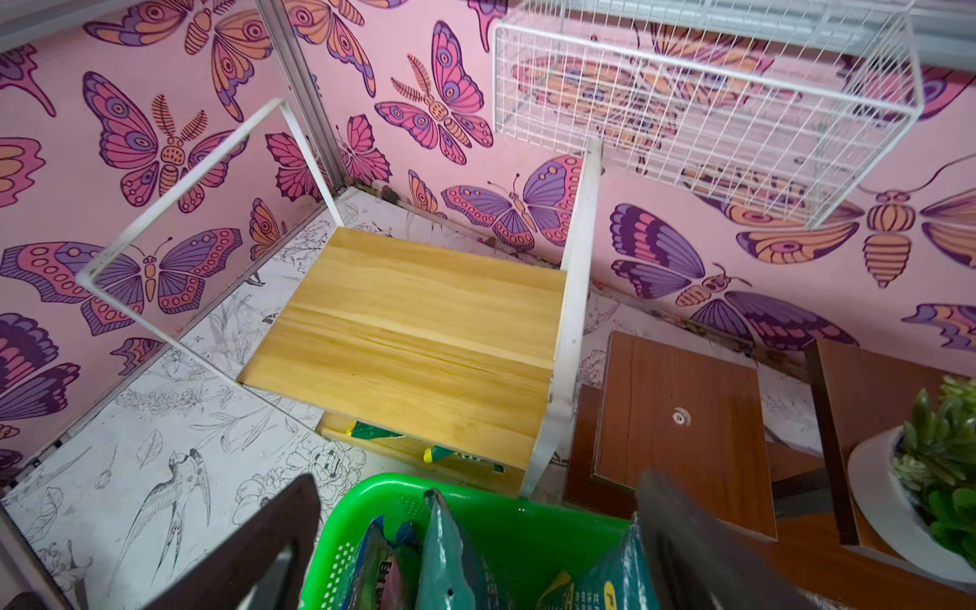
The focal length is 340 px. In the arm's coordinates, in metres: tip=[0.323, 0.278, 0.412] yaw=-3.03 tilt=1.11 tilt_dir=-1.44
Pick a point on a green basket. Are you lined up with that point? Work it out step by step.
Green basket: pixel (370, 491)
Spot straight below the gripper: (491, 560)
Gap right in the image ≈ -0.129 m
Gap up in the image ≈ 0.053 m
Image right, in the arm's axes = (cos(yaw), sin(yaw)) = (cos(-3.03), sin(-3.03)) = (-0.994, -0.111)
Image up, in the arm's axes = (-sin(yaw), cos(yaw)) = (0.111, -0.994)
Move = gap right × image right + gap up × image up = -0.129 × (-0.994, -0.111) + 0.053 × (0.111, -0.994) = (0.134, -0.038) m
Target = tip + move = (0.323, 0.278) + (0.134, -0.038) = (0.457, 0.240) m
Distance to move = √(0.134² + (-0.038)²) = 0.139 m
Lined up (within 0.02 m)? 0.139 ≥ 0.02, so no
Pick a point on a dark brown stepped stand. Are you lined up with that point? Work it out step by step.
Dark brown stepped stand: pixel (681, 417)
Spot straight below the gripper: (491, 560)
Gap right in the image ≈ 0.191 m
Gap up in the image ≈ 0.103 m
Image right, in the arm's axes = (cos(yaw), sin(yaw)) = (cos(-3.03), sin(-3.03)) = (-0.994, -0.111)
Image up, in the arm's axes = (-sin(yaw), cos(yaw)) = (0.111, -0.994)
Move = gap right × image right + gap up × image up = 0.191 × (-0.994, -0.111) + 0.103 × (0.111, -0.994) = (-0.178, -0.124) m
Target = tip + move = (0.323, 0.278) + (-0.178, -0.124) = (0.145, 0.154) m
Distance to move = √((-0.178)² + (-0.124)²) = 0.217 m
Lined up (within 0.02 m)? 0.217 ≥ 0.02, so no
